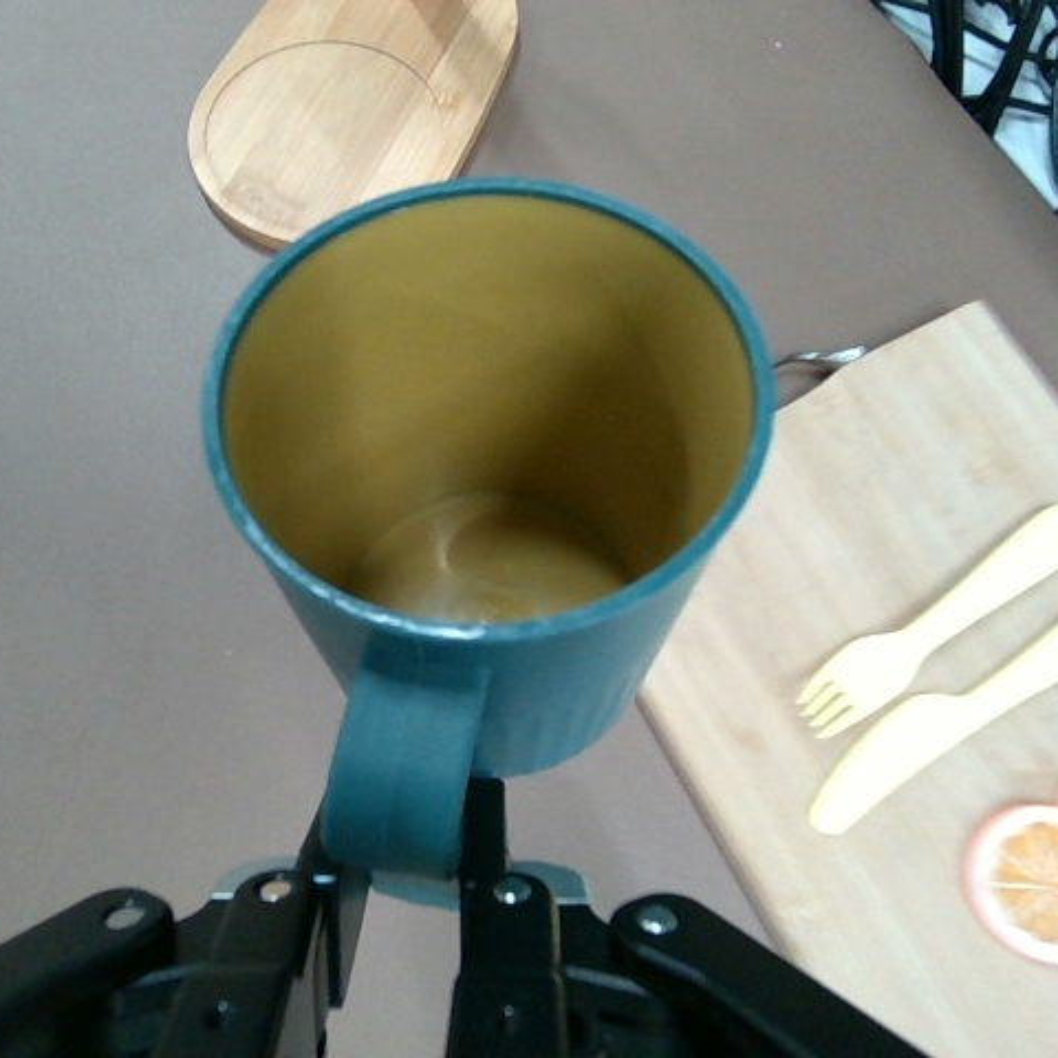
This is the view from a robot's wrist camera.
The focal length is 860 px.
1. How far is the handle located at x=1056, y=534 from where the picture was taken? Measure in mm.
It's about 366 millimeters away.
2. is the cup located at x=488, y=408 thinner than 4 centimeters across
no
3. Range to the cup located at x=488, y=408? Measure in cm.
Estimated at 18 centimeters.
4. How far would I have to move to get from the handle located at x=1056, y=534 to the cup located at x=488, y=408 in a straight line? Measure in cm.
About 31 centimeters.
